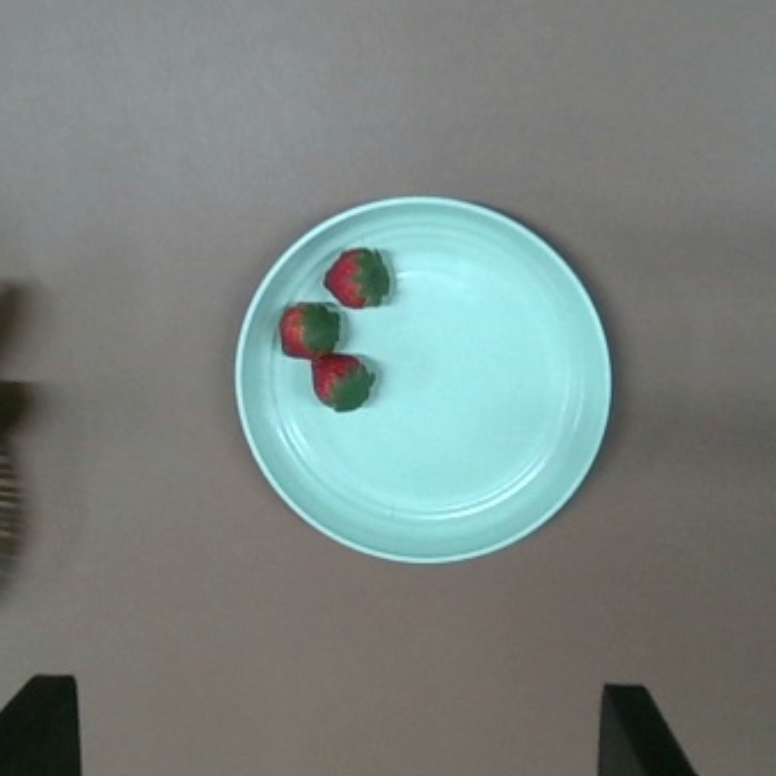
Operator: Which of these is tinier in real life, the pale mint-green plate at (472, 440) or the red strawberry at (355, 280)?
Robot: the red strawberry
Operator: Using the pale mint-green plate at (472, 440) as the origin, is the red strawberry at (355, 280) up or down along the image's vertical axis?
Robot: up
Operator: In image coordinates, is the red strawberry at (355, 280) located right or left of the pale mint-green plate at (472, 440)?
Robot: left
